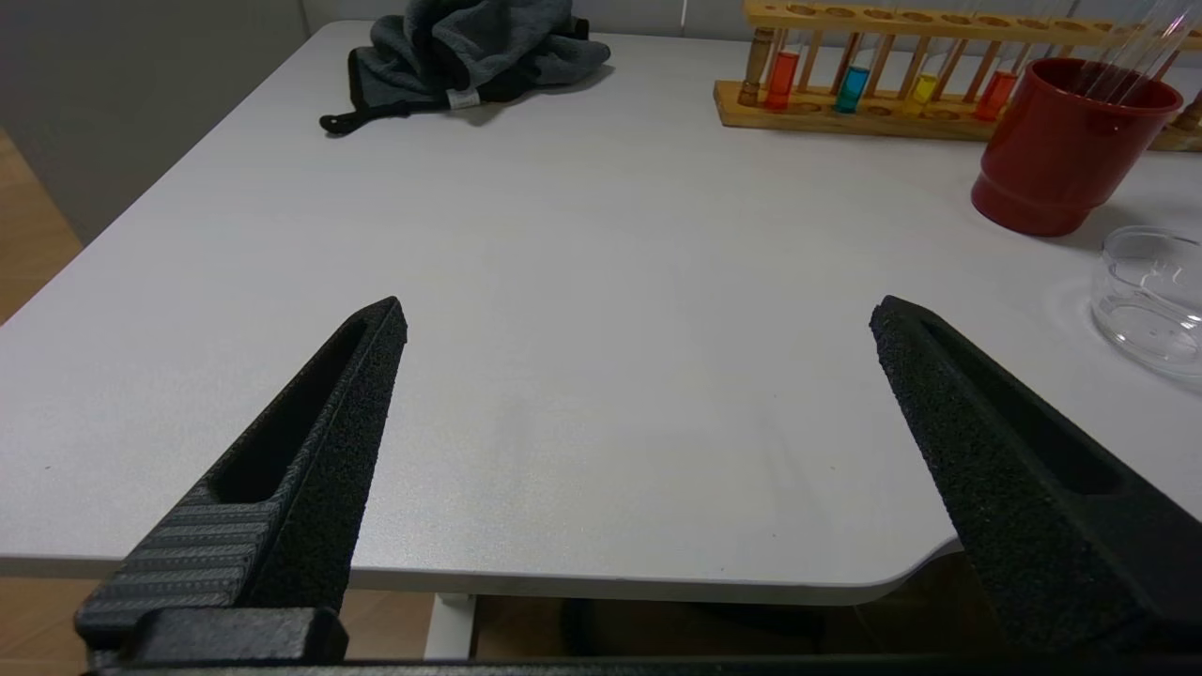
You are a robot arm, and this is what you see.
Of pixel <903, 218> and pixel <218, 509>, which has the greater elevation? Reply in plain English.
Pixel <218, 509> is higher.
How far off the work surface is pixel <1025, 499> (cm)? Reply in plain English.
Its height is 15.0 centimetres.
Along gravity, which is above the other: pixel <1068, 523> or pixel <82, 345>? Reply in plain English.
It's pixel <1068, 523>.
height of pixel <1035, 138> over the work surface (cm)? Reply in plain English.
It's 5.2 centimetres up.
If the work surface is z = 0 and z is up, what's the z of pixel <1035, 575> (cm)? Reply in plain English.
Its height is 14.5 centimetres.
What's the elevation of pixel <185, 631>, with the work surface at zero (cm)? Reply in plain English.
Its height is 15.5 centimetres.
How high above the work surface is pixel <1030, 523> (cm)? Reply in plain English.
It's 14.9 centimetres up.
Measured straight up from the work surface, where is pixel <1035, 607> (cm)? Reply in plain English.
Its height is 14.2 centimetres.
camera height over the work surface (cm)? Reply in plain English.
It's 21.9 centimetres up.
